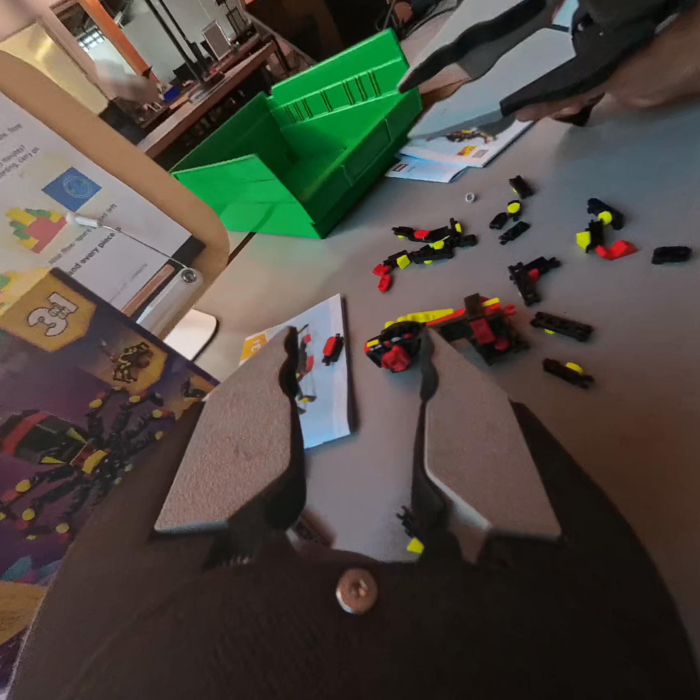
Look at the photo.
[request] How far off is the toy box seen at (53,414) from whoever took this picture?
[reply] Approx. 18.3 cm
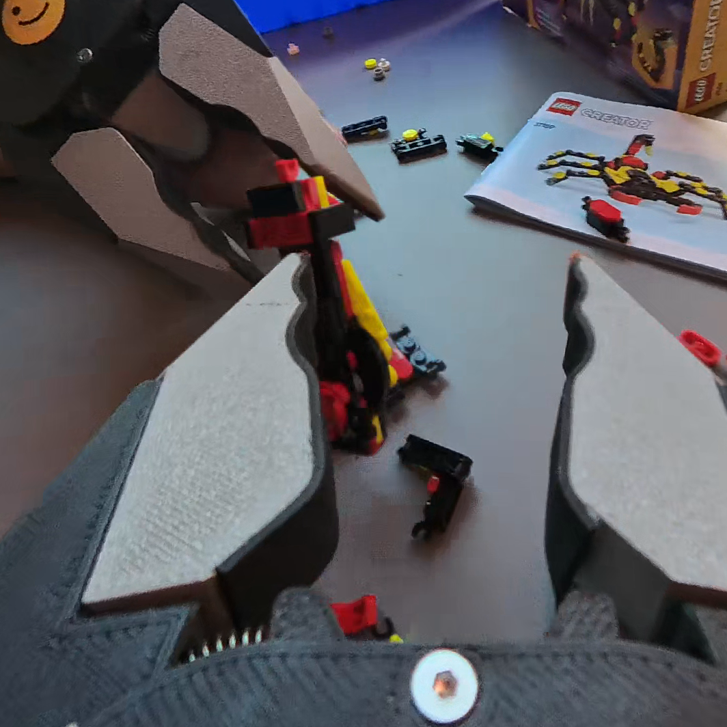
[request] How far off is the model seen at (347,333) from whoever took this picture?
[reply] Approx. 16.1 cm
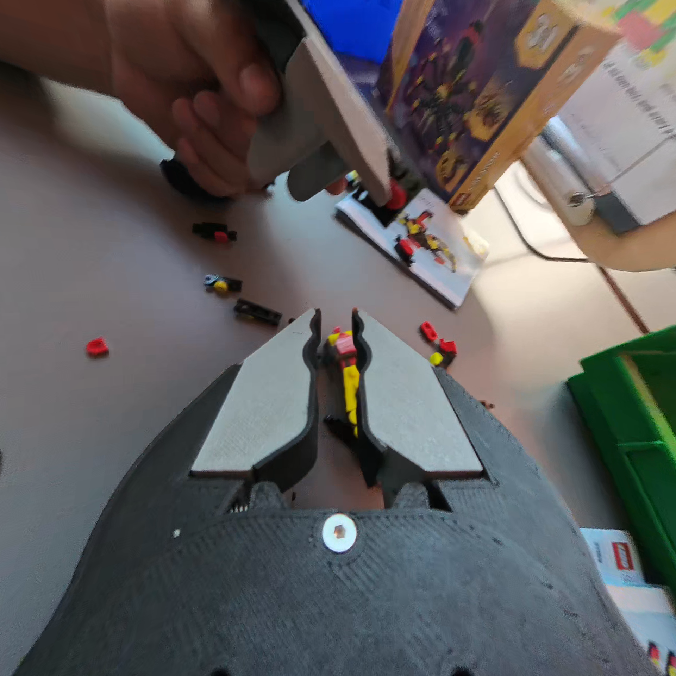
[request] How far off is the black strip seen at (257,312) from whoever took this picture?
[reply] Approx. 17.9 cm
